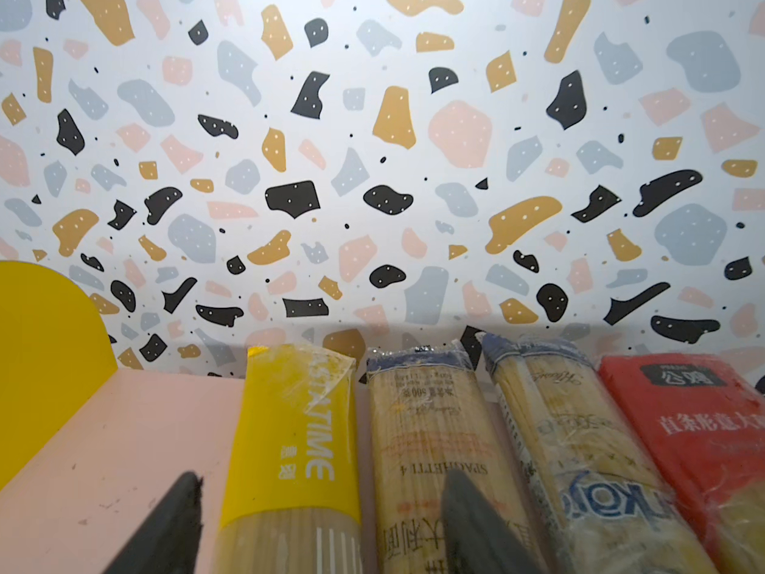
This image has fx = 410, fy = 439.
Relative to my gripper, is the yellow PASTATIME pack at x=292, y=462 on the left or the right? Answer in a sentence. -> To line up with the yellow PASTATIME pack at x=292, y=462, the gripper must shift left.
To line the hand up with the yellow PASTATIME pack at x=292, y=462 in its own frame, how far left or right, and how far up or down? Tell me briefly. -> The gripper should go 14mm to the left and 109mm down.
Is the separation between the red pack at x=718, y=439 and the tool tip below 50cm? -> Yep.
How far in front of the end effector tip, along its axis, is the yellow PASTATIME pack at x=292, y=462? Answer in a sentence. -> The fingertips would draw even with the yellow PASTATIME pack at x=292, y=462 after a forward move of 93mm.
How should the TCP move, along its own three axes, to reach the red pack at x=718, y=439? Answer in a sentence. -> The gripper should go 214mm to the right, 92mm down and 90mm forward.
